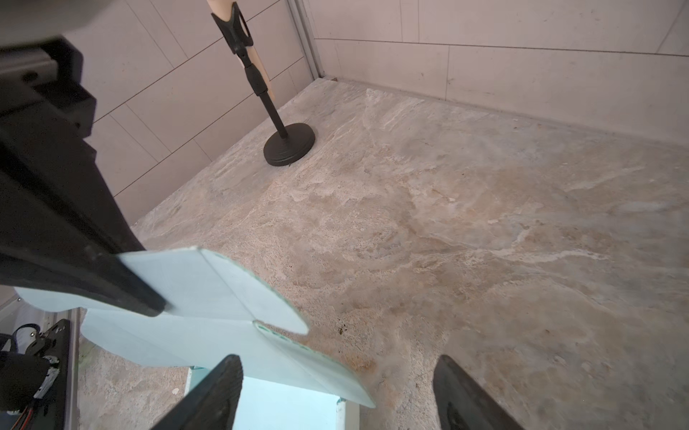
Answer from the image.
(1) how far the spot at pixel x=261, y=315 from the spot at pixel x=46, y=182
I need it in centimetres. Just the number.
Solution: 8.2
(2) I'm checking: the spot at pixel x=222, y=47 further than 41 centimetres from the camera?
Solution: Yes.
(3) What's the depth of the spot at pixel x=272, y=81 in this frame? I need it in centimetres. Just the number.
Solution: 66.4
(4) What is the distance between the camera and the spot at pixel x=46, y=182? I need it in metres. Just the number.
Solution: 0.080
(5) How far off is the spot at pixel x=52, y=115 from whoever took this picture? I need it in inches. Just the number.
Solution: 3.3
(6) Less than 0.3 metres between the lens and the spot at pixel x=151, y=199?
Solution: No.
